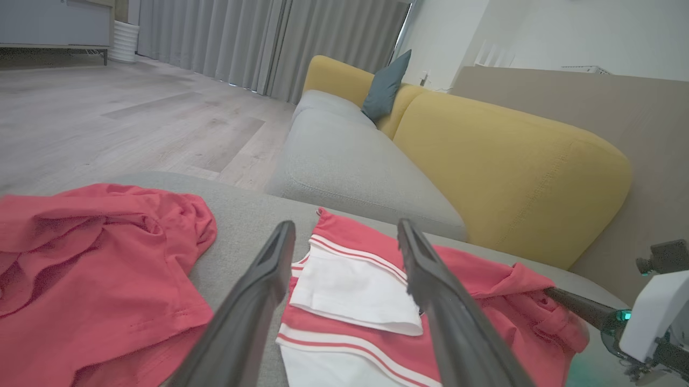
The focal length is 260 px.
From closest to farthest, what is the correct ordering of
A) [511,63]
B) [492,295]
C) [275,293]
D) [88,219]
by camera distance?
1. [275,293]
2. [88,219]
3. [492,295]
4. [511,63]

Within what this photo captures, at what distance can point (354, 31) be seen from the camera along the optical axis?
3.210 metres

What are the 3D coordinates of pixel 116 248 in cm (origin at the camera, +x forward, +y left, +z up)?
(20.0, 17.9, -3.4)

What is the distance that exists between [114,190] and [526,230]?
840mm

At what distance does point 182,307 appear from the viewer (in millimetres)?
198

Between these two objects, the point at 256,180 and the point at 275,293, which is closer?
the point at 275,293

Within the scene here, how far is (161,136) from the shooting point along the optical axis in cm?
135.3

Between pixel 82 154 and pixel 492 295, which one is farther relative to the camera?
pixel 82 154

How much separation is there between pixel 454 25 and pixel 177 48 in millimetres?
3157

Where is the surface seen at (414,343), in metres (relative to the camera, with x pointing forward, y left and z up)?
(0.247, -0.066, -0.131)

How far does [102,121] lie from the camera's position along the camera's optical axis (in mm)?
1285

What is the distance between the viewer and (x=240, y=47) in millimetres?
3168

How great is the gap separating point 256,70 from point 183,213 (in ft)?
11.765

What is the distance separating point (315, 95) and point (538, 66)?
1.487 m

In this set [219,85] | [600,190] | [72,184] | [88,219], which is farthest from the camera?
[219,85]

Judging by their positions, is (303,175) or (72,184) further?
(72,184)

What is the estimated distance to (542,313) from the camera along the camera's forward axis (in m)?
0.298

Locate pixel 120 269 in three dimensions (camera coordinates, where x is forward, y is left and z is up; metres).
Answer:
(0.193, 0.170, -0.049)

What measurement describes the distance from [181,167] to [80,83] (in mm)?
1283

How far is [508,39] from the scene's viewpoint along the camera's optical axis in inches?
64.61

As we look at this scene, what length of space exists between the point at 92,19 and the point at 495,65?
3.015m

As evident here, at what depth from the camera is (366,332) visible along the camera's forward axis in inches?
9.60

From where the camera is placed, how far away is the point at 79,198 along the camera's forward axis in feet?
0.651
